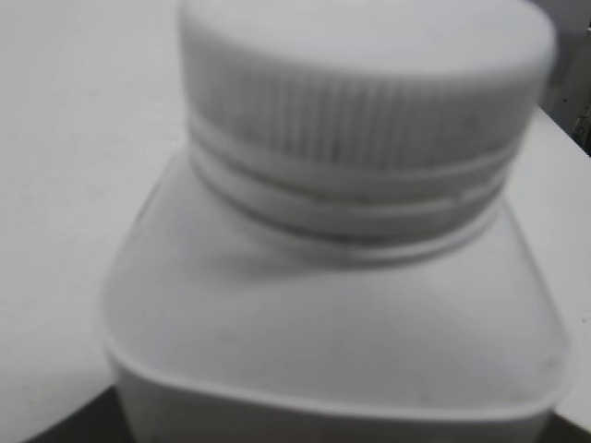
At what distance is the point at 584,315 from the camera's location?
0.162 m

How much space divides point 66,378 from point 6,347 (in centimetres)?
2.3

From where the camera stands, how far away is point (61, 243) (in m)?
0.173

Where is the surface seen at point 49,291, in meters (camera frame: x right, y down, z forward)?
(-0.084, 0.029, 0.156)

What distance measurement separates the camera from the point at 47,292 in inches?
6.11

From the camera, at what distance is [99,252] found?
0.559ft

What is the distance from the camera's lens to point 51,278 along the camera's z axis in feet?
0.524

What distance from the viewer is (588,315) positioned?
0.162m

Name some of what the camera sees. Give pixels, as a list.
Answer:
- cap [369, 83]

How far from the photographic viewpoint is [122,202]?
19.2 centimetres

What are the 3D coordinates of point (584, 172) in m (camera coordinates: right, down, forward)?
(0.145, -0.017, 0.230)

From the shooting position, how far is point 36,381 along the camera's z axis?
13.1 centimetres
